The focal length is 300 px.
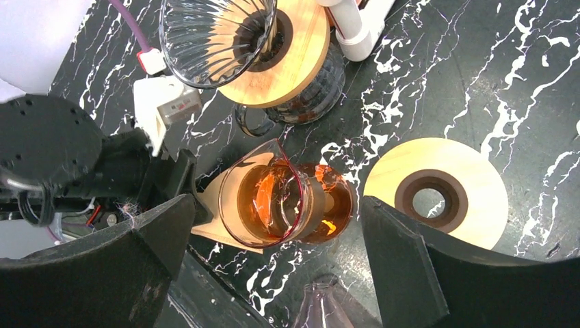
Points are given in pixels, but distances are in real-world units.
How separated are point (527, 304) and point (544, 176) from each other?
277mm

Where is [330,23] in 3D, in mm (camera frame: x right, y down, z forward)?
(37, -133, 274)

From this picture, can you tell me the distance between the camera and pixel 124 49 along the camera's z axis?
1.665ft

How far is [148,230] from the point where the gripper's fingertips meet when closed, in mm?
63

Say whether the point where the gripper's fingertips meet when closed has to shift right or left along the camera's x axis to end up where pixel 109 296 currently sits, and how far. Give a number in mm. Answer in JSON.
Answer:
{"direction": "left", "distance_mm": 41}

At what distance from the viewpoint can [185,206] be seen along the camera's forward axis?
13.9 centimetres

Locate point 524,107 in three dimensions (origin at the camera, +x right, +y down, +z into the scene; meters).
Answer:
(0.216, -0.055, 0.270)

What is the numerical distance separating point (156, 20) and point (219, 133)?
246 mm

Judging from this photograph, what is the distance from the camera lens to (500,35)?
286 millimetres

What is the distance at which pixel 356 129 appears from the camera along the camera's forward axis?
0.329m

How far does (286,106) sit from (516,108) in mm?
219

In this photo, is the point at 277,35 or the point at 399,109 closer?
the point at 277,35

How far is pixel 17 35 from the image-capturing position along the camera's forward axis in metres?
0.542

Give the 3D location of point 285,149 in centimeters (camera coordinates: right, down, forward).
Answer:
(-0.6, -2.2, 36.1)

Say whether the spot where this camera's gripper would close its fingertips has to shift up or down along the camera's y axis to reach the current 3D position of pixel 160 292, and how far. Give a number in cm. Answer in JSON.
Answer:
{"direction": "down", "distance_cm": 3.0}

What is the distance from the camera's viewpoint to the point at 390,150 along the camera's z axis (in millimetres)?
288

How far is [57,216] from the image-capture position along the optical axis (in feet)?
1.723

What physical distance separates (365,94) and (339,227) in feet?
0.489

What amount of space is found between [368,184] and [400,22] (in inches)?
7.34

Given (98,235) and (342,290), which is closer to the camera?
(98,235)

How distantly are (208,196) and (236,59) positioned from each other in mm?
188

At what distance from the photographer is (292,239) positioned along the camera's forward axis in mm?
242

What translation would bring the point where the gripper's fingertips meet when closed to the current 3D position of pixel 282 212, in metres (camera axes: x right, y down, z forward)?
(0.001, 0.021, 0.106)

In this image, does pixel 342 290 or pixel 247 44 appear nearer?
pixel 247 44

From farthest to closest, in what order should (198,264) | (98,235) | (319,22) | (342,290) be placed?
(198,264)
(342,290)
(319,22)
(98,235)

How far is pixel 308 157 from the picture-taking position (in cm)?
34.8

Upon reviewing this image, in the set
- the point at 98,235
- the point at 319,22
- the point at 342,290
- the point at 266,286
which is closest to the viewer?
the point at 98,235
